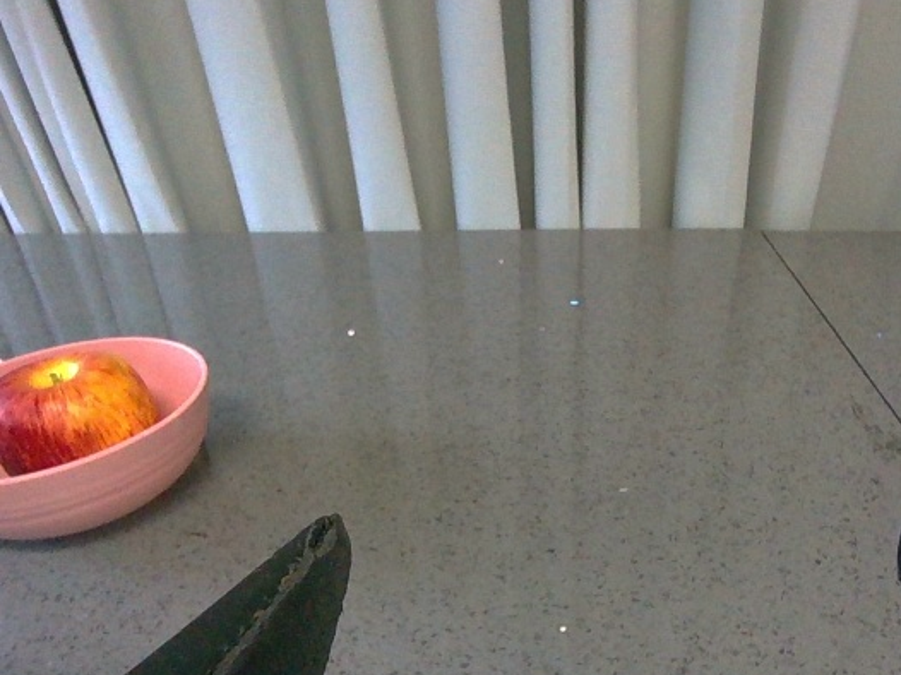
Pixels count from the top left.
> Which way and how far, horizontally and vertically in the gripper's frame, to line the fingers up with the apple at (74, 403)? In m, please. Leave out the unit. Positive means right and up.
[-0.235, -0.103]
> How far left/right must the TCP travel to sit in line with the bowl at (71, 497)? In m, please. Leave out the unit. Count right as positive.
-0.216
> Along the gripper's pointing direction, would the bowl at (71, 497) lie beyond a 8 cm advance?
yes
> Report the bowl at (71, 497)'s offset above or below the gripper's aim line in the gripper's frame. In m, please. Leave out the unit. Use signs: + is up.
-0.123
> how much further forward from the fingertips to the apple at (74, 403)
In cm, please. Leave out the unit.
19.6
